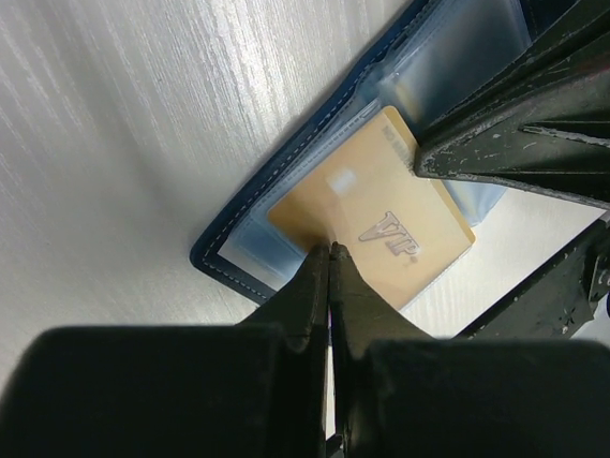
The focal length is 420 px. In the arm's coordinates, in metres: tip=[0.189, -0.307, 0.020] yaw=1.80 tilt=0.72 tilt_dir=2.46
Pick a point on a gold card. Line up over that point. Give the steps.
Gold card: pixel (399, 222)
Where the gripper would land: (315, 243)
Error right in the picture ≈ 0.031 m
Error up in the picture ≈ 0.004 m
Picture right, in the arm's axes = (cos(yaw), sin(yaw)) = (cos(1.80), sin(1.80)) = (-0.227, 0.974)
Picture up, in the arm's axes = (-sin(yaw), cos(yaw)) = (-0.974, -0.227)
Move = error right × picture right + error up × picture up = 0.031 × (-0.227, 0.974) + 0.004 × (-0.974, -0.227) = (-0.011, 0.029) m
New position = tip + move = (0.189, -0.307) + (-0.011, 0.029) = (0.178, -0.278) m
Length of the move = √((-0.011)² + 0.029²) = 0.031 m
Lined up to begin with (within 0.02 m)? 0.031 ≥ 0.02, so no
